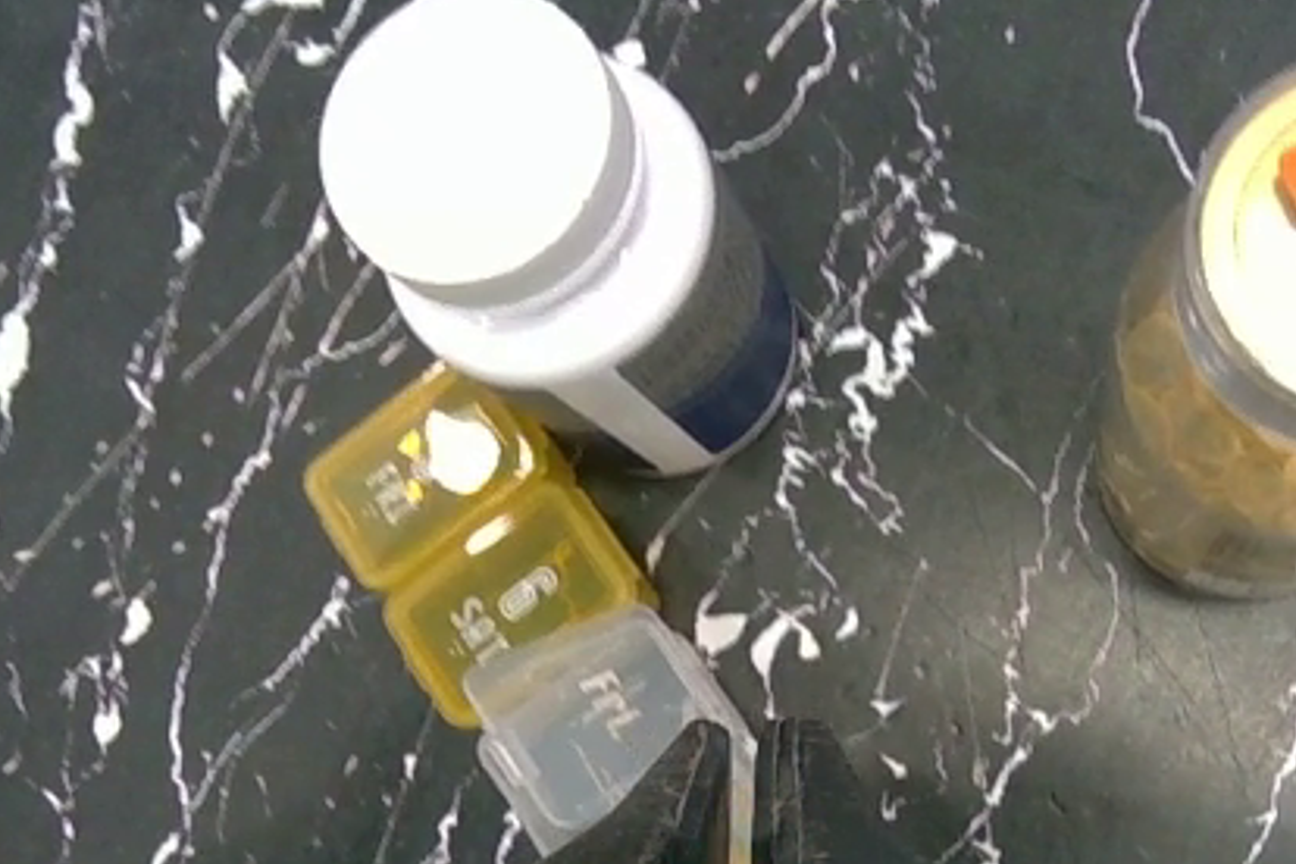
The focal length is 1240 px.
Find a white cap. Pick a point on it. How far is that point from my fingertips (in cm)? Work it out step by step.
Where the fingertips would meet: at (742, 742), depth ≈ 14.9 cm
White cap: at (477, 129), depth ≈ 15.1 cm
Ahead = object depth − fingertip depth = 15.1 − 14.9 = 0.2 cm
Right of the fingertips ≈ -3.3 cm
Down from the fingertips ≈ -7.5 cm
Distance = √(ahead² + right² + down²) = √(0.2² + (-3.3)² + (-7.5)²) = 8.2 cm
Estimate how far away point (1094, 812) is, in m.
0.211
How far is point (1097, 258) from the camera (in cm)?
22.2
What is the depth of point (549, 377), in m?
0.172
